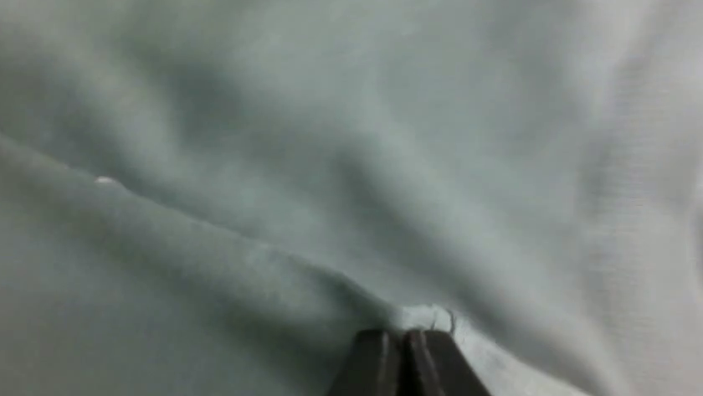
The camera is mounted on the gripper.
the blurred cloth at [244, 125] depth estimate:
17 cm
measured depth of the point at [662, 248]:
19 cm
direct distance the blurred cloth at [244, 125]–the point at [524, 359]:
9 cm
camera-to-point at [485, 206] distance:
18 cm
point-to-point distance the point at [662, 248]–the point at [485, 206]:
5 cm
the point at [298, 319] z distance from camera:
16 cm
